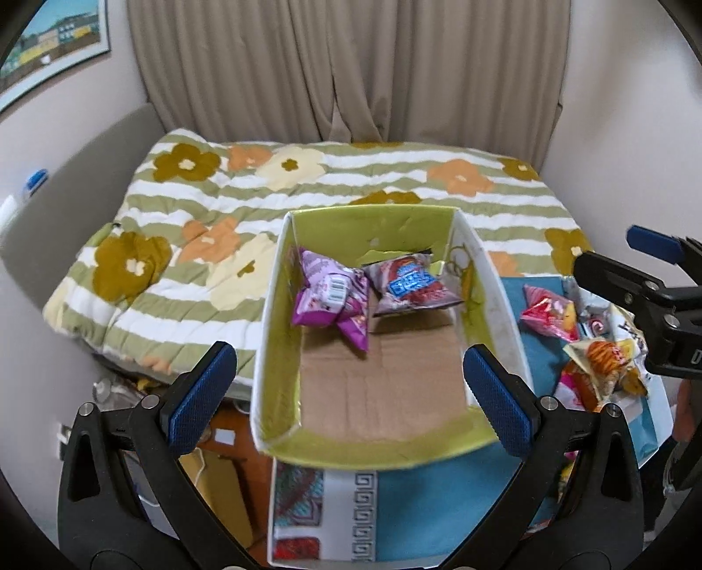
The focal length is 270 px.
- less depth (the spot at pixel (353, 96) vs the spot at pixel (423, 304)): The spot at pixel (423, 304)
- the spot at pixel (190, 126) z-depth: 1132 millimetres
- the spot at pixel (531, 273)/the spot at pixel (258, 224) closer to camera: The spot at pixel (531, 273)
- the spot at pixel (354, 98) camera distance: 1028 millimetres
